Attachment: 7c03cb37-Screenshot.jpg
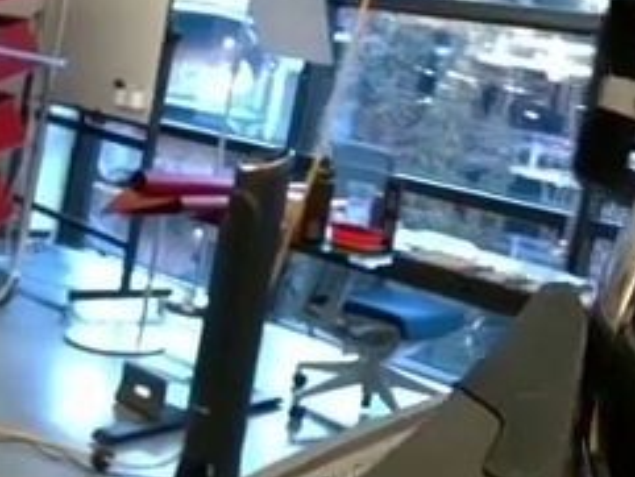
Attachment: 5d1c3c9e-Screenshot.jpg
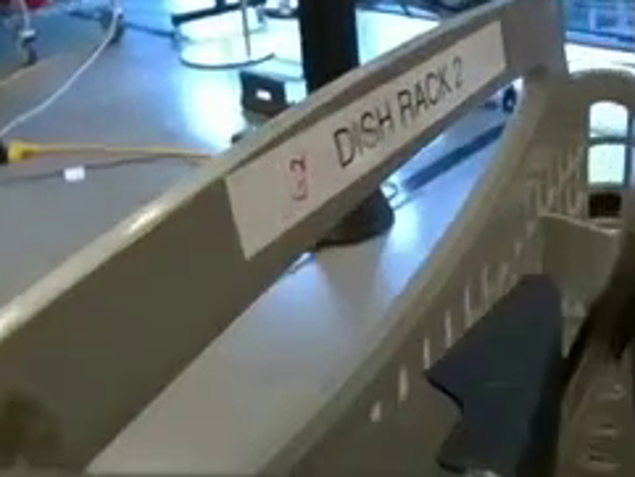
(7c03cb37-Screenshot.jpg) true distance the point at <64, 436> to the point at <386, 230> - 4.0 feet.
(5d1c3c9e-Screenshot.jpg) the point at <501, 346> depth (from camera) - 0.3 feet.
